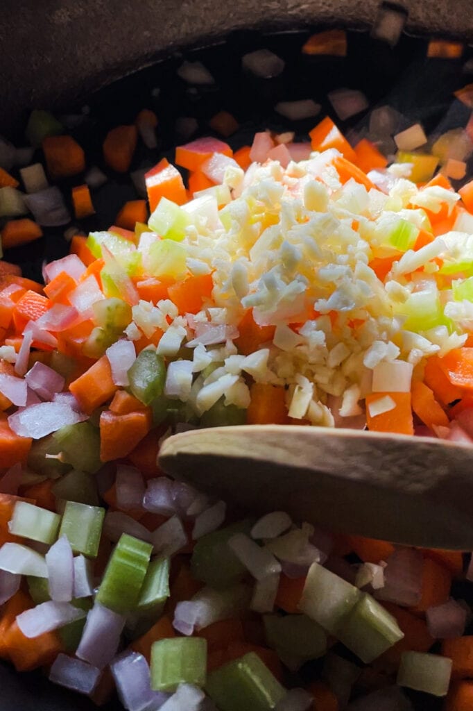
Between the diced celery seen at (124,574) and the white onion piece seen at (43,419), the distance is 35 mm.
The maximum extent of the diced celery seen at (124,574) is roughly 14 mm.
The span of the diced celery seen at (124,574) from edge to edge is 7 mm.
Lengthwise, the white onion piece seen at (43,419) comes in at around 15 mm.
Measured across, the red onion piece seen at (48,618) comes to 6 mm.
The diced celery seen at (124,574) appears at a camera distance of 190 mm.
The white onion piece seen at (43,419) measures 7 mm across.
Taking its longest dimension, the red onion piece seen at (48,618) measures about 13 mm.
